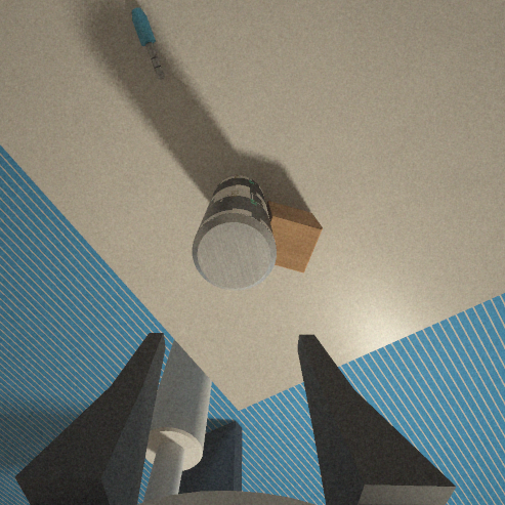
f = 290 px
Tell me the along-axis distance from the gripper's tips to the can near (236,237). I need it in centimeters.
Around 6.5 centimeters forward.

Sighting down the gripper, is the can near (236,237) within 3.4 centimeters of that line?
Yes.

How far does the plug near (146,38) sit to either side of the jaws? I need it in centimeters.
7.3 centimeters left, roughly.

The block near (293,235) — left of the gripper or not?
No.

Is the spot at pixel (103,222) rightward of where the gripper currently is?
No.

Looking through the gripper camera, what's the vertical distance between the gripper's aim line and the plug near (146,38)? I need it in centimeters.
Should be 13.4 centimeters up.

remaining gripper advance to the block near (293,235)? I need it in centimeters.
I'd say 14.6 centimeters.

